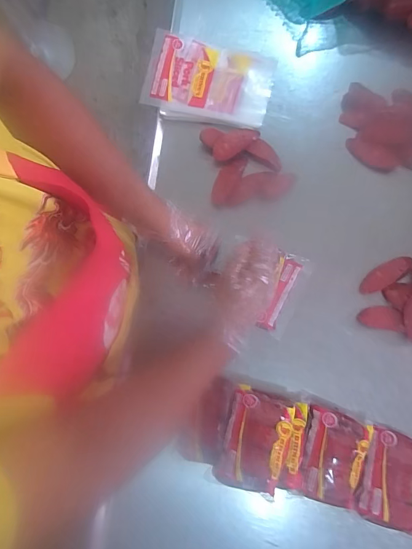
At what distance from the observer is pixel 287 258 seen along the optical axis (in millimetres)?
630

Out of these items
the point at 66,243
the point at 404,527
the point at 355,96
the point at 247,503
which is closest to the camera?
the point at 66,243

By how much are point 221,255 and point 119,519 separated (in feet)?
1.568

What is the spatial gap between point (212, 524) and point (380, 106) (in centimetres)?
79.8

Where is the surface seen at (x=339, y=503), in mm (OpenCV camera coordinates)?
(196, 337, 527)

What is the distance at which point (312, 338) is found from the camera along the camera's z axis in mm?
621

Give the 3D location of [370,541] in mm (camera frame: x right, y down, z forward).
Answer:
(258, 419, 562)

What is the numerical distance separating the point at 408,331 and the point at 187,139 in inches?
20.99

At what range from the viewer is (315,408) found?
0.568 meters

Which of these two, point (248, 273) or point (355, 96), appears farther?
point (355, 96)

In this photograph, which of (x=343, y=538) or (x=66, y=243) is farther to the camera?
(x=343, y=538)

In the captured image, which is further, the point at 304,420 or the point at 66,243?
the point at 304,420

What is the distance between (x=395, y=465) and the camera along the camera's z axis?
1.777 ft

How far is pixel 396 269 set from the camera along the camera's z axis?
0.624 metres

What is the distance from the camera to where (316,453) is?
0.547m

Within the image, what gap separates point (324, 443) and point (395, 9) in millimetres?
805

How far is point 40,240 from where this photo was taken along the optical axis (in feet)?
1.058

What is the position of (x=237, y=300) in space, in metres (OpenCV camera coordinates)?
(0.048, 0.039, 0.538)

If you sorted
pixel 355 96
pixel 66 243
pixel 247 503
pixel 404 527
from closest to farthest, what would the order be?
pixel 66 243 → pixel 404 527 → pixel 247 503 → pixel 355 96

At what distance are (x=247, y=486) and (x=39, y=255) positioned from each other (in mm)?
423

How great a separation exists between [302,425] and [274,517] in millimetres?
170

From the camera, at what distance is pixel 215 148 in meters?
0.688

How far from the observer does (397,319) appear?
616 mm
